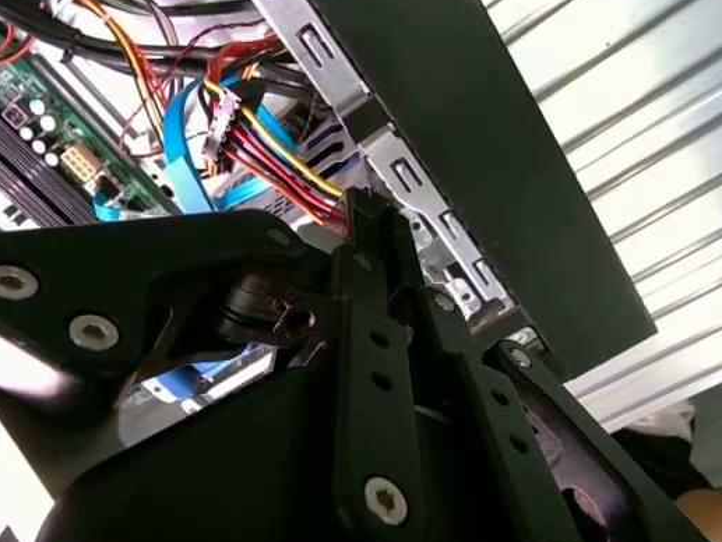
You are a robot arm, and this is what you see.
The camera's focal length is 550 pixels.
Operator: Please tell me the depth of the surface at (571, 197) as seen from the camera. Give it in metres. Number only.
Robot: 0.18
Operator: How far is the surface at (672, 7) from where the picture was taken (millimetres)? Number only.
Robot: 316
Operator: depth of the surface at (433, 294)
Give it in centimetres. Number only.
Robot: 13
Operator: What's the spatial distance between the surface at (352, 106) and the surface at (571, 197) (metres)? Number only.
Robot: 0.07
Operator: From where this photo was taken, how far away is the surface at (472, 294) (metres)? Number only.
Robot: 0.21
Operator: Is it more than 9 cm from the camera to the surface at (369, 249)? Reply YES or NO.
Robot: YES
